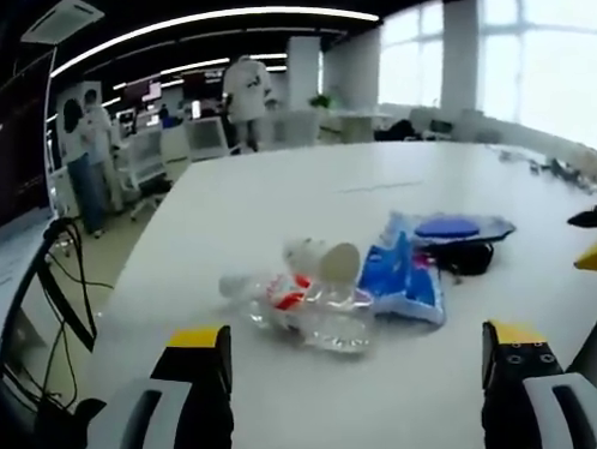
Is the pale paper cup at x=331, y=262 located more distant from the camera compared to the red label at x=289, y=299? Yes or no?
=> Yes
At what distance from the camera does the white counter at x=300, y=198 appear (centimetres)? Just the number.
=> 58.9
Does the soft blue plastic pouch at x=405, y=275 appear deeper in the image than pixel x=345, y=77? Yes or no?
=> No
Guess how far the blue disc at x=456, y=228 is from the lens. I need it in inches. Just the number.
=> 14.0
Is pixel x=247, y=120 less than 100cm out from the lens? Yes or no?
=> No
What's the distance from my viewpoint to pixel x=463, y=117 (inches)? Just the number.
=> 74.7
